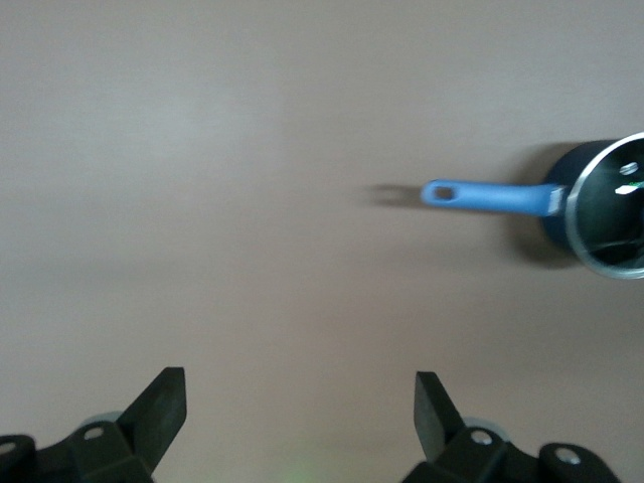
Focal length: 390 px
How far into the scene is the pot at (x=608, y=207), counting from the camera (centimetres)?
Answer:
about 50.1 centimetres
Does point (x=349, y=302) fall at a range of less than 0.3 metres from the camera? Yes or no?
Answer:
no
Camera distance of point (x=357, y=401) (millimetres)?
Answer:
about 601 millimetres
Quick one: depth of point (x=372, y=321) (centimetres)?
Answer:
about 57.0 centimetres
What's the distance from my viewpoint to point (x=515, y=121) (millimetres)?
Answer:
about 504 millimetres
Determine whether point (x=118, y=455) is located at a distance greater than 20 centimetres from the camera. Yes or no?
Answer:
no
